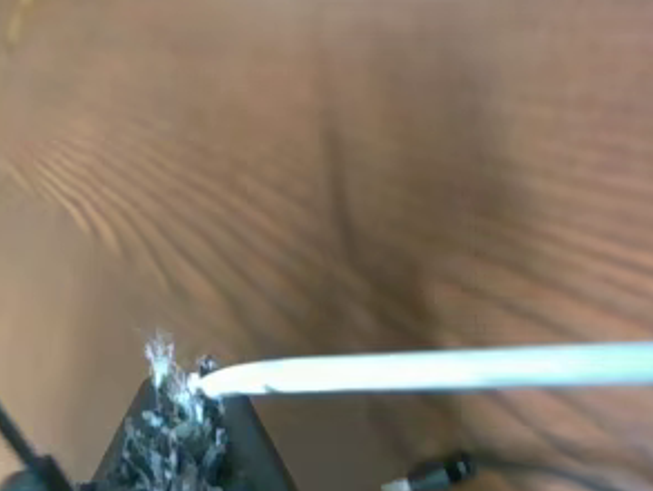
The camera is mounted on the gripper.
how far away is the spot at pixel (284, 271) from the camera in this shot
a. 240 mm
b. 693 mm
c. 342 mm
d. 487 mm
c. 342 mm

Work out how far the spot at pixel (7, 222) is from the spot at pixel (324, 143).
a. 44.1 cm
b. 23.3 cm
a. 44.1 cm

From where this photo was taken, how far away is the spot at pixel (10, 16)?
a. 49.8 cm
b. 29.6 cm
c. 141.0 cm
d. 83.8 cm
d. 83.8 cm

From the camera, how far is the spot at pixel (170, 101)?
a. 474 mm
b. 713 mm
a. 474 mm

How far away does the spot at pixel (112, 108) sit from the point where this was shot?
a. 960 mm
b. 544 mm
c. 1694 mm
b. 544 mm

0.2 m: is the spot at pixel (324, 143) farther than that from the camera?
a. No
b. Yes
b. Yes

